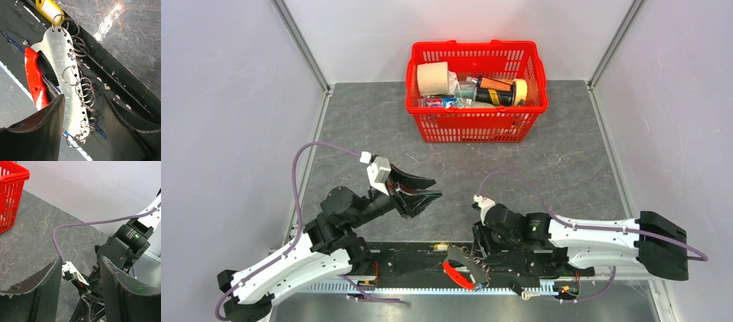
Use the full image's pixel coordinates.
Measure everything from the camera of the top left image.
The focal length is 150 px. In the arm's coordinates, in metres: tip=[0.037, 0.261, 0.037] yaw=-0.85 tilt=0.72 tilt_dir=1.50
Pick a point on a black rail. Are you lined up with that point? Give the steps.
Black rail: at (131, 97)
Where the gripper would land if lowered vertically: (93, 89)
Offset right in the image ≈ 0.039 m
Offset up in the image ≈ -0.010 m
Image right, in the arm's axes = (cos(yaw), sin(yaw)) = (cos(-0.85), sin(-0.85)) = (0.660, -0.751)
Image up, in the arm's axes = (-sin(yaw), cos(yaw)) = (0.751, 0.660)
Move = offset right × image right + offset up × image up = 0.039 × (0.660, -0.751) + (-0.010) × (0.751, 0.660) = (0.018, -0.036) m
Goal = tip + move = (0.037, 0.261) + (0.018, -0.036) = (0.055, 0.225) m
Length of the move = √(0.018² + (-0.036)²) = 0.040 m
Lined up (within 0.02 m)? 0.040 ≥ 0.02, so no
